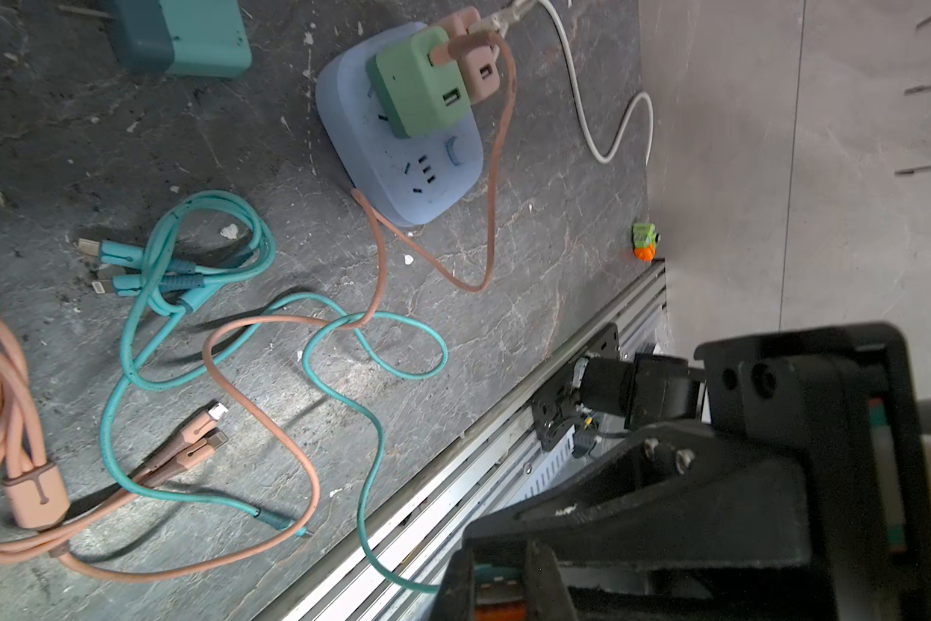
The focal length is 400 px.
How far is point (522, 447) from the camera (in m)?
0.432
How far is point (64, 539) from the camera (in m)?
0.166
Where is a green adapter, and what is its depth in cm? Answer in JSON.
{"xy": [420, 91], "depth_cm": 20.6}
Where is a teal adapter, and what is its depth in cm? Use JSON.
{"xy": [167, 36], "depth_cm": 16.2}
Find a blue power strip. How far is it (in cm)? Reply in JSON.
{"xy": [412, 174], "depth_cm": 25.3}
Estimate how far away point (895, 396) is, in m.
0.086
